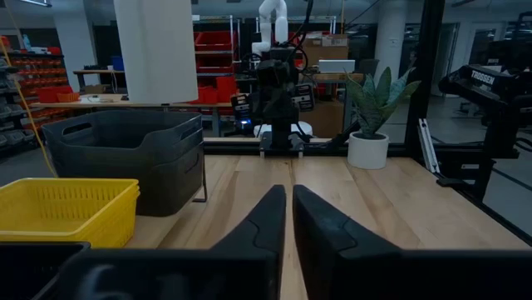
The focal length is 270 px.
claw alignment to the yellow basket at pixel (54, 209):
291 mm left, then 134 mm down
fingers to the yellow basket at pixel (54, 209) forward along the gripper's axis:
205 mm
